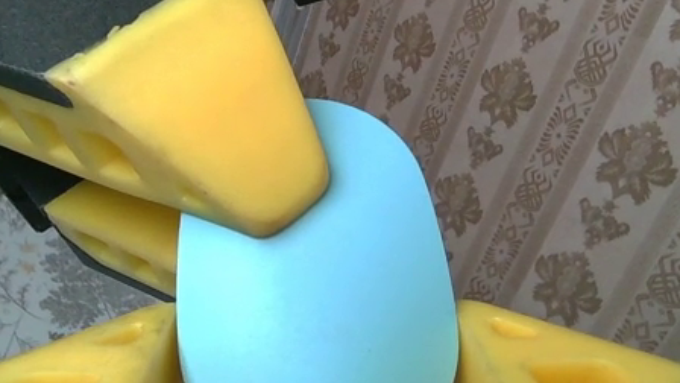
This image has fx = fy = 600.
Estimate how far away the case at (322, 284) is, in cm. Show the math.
Actual size ≈ 3.9 cm
Endpoints: (176, 284), (451, 284)
Size in the image = 451 − 176 = 275 px
Distance = focal length × actual size ÷ size in the image = 600 × 3.9 ÷ 275 = 8.5 cm
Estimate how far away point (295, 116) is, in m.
0.089
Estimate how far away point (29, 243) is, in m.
0.616
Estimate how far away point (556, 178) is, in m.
0.567
